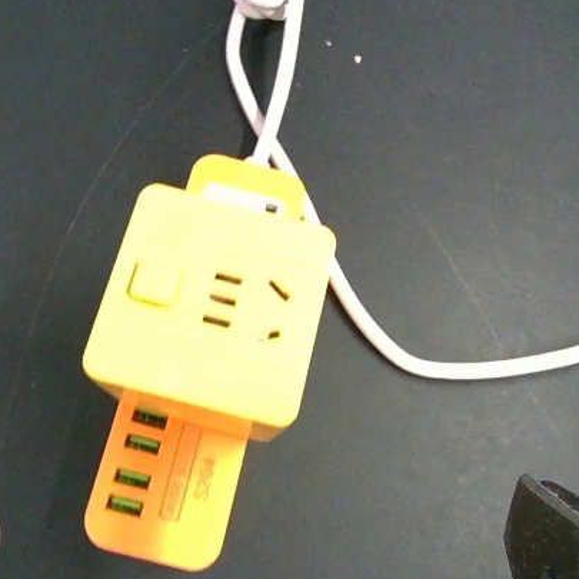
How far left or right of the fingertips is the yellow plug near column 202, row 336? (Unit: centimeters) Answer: left by 1.4 cm
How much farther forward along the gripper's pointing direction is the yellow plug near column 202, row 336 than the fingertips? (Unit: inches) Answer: 2.5 in
